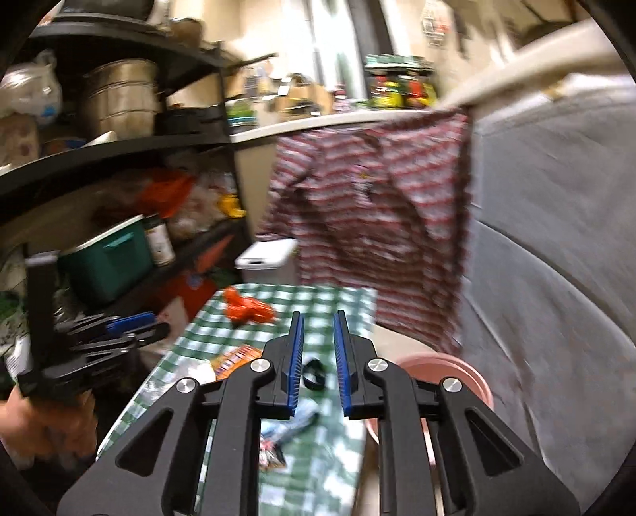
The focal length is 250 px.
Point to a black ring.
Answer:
(314,373)

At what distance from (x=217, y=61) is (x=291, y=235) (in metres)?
0.859

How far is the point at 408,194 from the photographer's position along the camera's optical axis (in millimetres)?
613

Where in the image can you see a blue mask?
[294,420]

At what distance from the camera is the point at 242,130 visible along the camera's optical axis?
4.006 feet

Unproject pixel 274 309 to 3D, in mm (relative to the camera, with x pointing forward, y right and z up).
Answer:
(637, -115, -130)

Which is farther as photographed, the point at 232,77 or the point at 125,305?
the point at 232,77

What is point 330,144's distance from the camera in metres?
0.825

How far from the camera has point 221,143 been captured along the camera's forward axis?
0.850 meters

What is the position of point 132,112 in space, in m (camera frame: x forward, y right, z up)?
(0.451, -0.536, 0.428)

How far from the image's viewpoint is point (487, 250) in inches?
16.57

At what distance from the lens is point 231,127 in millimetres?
894

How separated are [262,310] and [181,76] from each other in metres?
1.000

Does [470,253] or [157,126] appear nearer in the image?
[470,253]

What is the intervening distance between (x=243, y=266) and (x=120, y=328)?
705mm

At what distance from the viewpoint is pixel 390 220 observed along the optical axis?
2.499 ft

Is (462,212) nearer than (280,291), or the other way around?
(462,212)

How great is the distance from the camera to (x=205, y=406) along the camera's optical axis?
60 millimetres

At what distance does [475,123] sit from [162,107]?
3.112 feet
